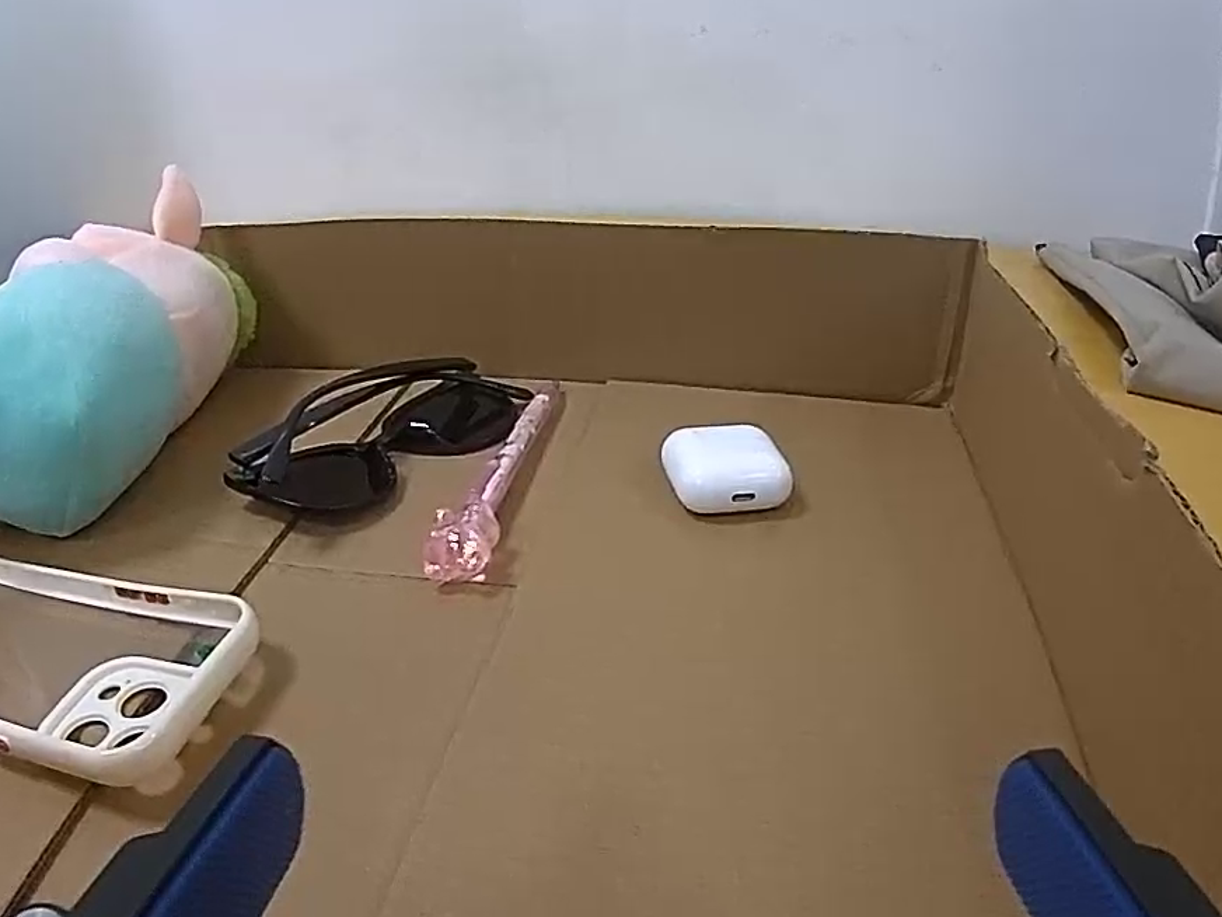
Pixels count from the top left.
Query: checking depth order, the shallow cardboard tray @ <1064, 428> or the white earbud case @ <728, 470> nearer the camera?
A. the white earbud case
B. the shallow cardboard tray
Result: B
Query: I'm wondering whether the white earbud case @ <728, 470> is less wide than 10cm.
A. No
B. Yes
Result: B
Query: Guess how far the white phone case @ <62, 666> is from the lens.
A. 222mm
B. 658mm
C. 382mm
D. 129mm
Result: A
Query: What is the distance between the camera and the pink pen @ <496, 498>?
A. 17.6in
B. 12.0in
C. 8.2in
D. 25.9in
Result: B
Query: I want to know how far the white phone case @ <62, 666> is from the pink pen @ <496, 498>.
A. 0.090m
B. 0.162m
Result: B
